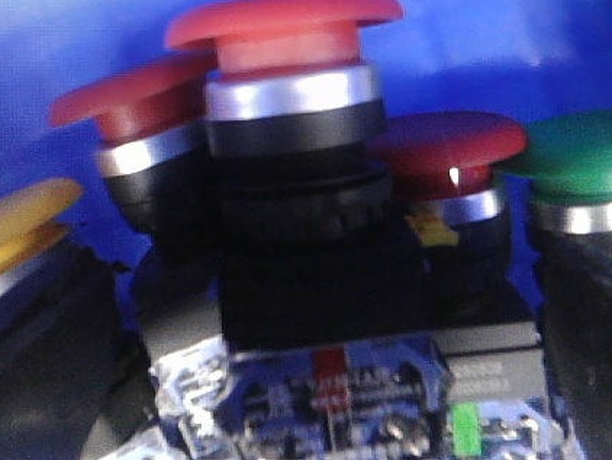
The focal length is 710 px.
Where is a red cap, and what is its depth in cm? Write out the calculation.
Pixel: (299, 28)
Edge pixels: (167, 42), (394, 20)
Apparent size = √((394 - 167)² + (42 - 20)²) = 228 px
True size ≈ 3.5 cm
Distance from the camera = focal length × true size / apparent size = 710 × 3.5 / 228 = 10.9 cm
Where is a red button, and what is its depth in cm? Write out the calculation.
Pixel: (138, 103)
Edge pixels: (126, 71), (150, 134)
Apparent size = √((150 - 126)² + (134 - 71)²) = 67 px
True size ≈ 1.2 cm
Distance from the camera = focal length × true size / apparent size = 710 × 1.2 / 67 = 12.7 cm
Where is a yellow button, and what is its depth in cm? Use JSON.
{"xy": [9, 231], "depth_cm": 12.3}
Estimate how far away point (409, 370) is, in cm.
10.5
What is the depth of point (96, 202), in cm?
15.5
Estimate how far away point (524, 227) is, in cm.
14.6
